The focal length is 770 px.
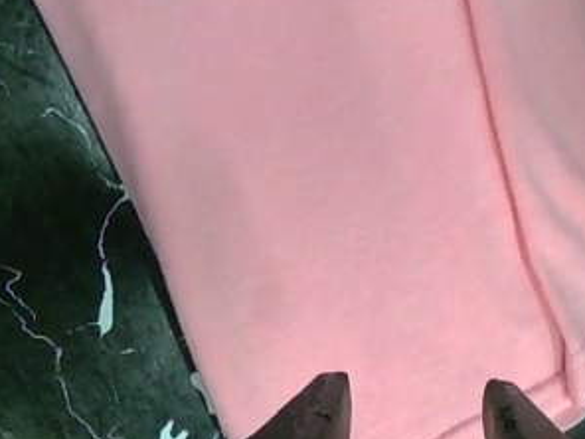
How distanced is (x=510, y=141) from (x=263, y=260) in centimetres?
8.7

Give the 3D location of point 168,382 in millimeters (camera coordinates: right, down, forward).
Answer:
(-34, 46, 223)

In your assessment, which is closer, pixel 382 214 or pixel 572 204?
pixel 382 214

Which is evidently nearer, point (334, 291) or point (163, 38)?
point (163, 38)

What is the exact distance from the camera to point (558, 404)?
261 mm

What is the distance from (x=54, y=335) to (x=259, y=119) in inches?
3.07

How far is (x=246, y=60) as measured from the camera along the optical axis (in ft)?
0.697

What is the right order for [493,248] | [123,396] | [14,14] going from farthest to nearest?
[493,248], [123,396], [14,14]

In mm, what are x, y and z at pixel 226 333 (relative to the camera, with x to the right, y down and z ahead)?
(-18, 32, 221)

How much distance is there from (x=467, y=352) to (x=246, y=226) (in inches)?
3.39

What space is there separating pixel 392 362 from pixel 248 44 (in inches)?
4.09

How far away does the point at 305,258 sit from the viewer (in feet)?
0.743

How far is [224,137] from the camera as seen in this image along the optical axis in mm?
214

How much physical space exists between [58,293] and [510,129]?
0.141 m

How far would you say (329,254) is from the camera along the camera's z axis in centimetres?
22.8

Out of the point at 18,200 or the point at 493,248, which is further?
the point at 493,248

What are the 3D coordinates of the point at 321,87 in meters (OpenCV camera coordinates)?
(0.009, -0.036, 0.220)

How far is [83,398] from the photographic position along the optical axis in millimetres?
216

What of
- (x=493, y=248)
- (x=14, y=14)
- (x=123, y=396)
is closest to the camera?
(x=14, y=14)

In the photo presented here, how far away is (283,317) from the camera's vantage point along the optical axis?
0.227 metres

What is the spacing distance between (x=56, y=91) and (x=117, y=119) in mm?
15

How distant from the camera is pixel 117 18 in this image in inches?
7.92

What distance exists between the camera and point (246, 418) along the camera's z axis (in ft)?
0.737
